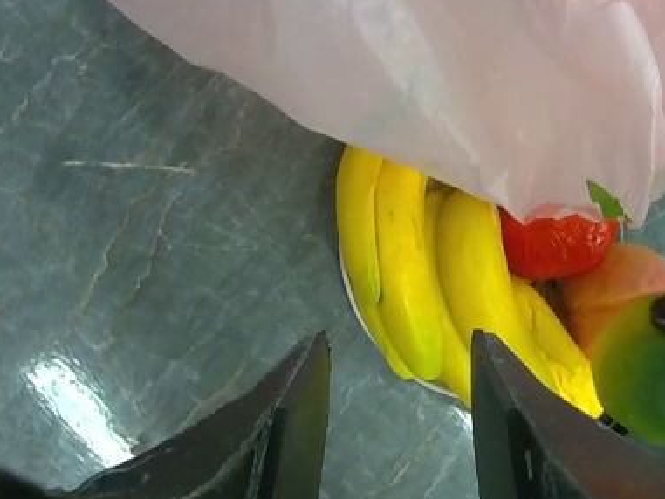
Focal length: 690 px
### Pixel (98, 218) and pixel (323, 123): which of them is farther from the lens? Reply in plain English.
Of pixel (98, 218) and pixel (323, 123), the more distant from the viewpoint is pixel (98, 218).

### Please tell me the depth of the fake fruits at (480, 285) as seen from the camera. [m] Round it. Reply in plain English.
Looking through the camera, the fake fruits at (480, 285) are about 0.37 m away.

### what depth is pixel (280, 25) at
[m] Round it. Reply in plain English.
As far as I can tell, pixel (280, 25) is 0.28 m from the camera.

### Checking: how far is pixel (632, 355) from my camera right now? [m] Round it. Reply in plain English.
The camera sees pixel (632, 355) at a depth of 0.30 m.

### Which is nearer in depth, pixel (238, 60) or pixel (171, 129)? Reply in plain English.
In the depth comparison of pixel (238, 60) and pixel (171, 129), the closer one is pixel (238, 60).

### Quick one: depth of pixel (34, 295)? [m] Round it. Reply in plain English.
From where the picture was taken, pixel (34, 295) is about 0.38 m away.

